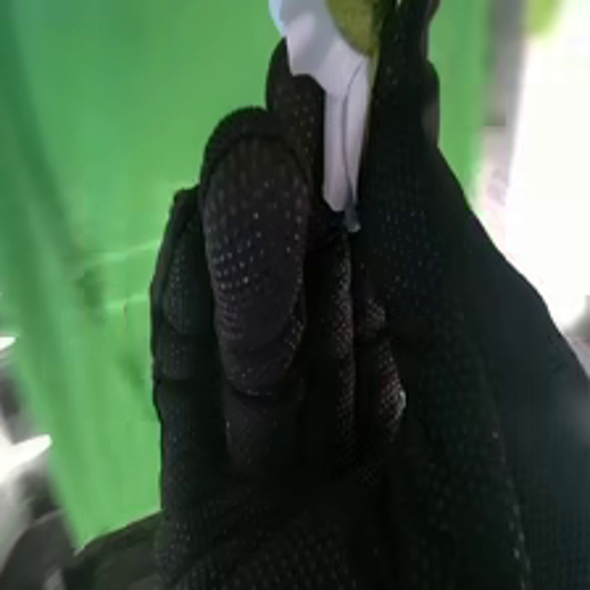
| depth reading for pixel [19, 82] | 36.8 in |
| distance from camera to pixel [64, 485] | 47.1 in |
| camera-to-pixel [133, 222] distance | 43.8 in |
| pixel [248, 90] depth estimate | 42.4 in |
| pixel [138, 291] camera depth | 46.1 in |
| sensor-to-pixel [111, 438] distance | 48.7 in |
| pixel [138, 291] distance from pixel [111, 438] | 15.1 in |
